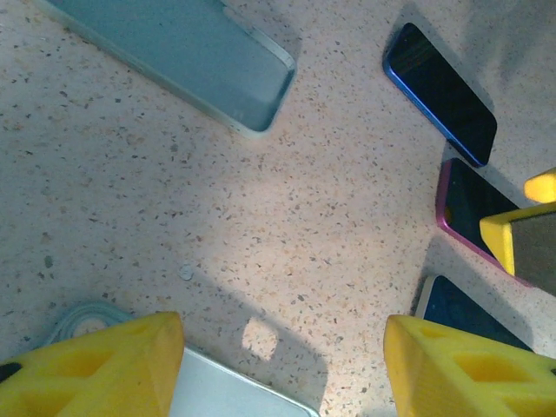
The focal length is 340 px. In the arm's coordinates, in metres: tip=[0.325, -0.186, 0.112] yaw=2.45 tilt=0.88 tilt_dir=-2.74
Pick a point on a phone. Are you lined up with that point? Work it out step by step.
Phone: at (413, 64)
Going straight down, the gripper lands at: (191, 320)
Error right in the image ≈ 0.181 m
Error up in the image ≈ 0.217 m
Image right, in the arm's axes = (cos(yaw), sin(yaw)) = (cos(2.45), sin(2.45)) = (-0.770, 0.638)
Image up, in the arm's axes = (-sin(yaw), cos(yaw)) = (-0.638, -0.770)
Move = error right × image right + error up × image up = 0.181 × (-0.770, 0.638) + 0.217 × (-0.638, -0.770) = (-0.278, -0.052) m
New position = tip + move = (0.325, -0.186) + (-0.278, -0.052) = (0.047, -0.238) m
Distance to move = √((-0.278)² + (-0.052)²) = 0.283 m
Lined up (within 0.02 m)? 0.283 ≥ 0.02, so no
